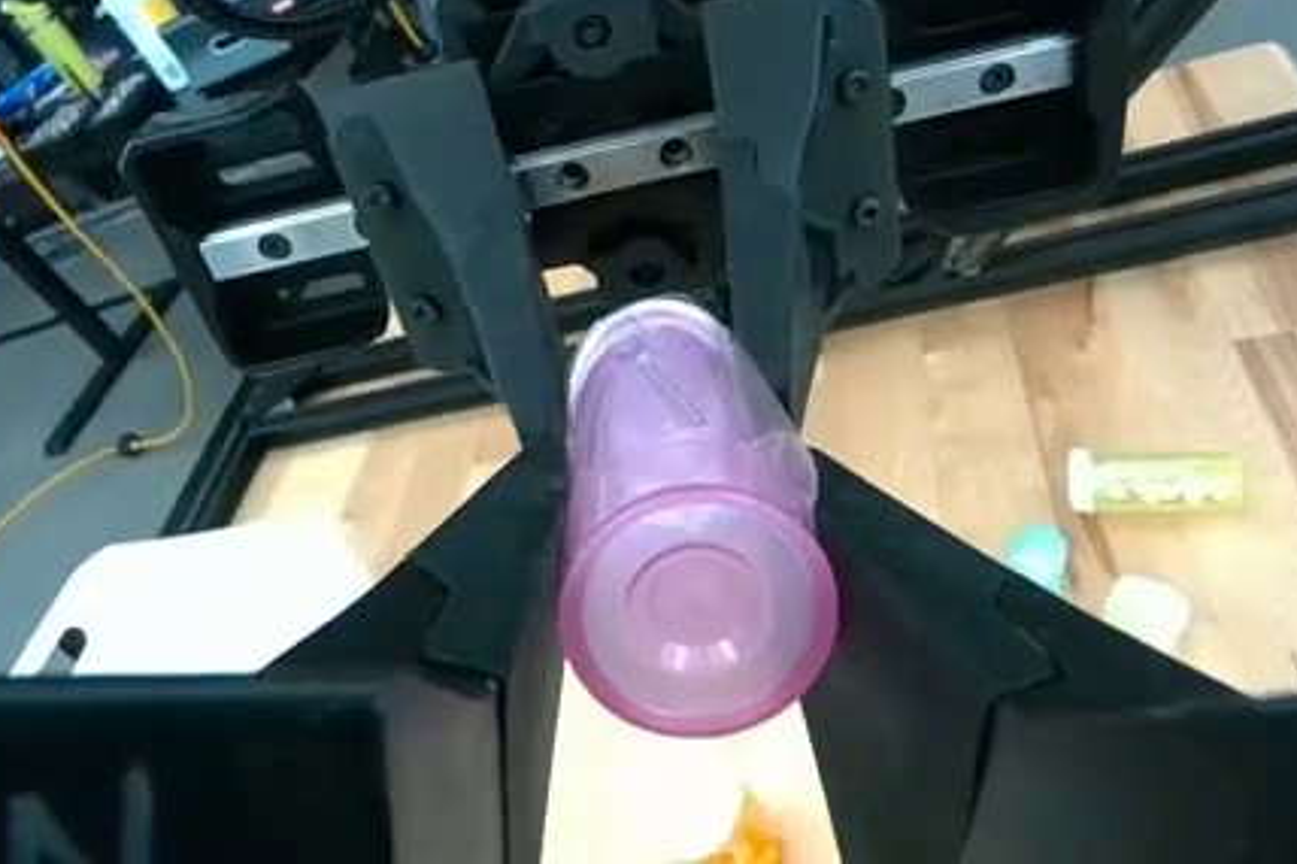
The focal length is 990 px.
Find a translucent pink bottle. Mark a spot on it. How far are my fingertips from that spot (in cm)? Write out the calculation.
Where the fingertips would meet: at (688, 498), depth ≈ 11.0 cm
Translucent pink bottle: at (698, 592), depth ≈ 8.2 cm
Ahead = object depth - fingertip depth = 8.2 - 11.0 = -2.8 cm
Right of the fingertips ≈ -0.2 cm
Down from the fingertips ≈ 0.3 cm
Total distance = √(ahead² + right² + down²) = √((-2.8)² + (-0.2)² + 0.3²) = 2.8 cm
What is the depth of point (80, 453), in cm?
279.5
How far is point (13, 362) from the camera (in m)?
3.530
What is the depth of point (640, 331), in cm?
11.9
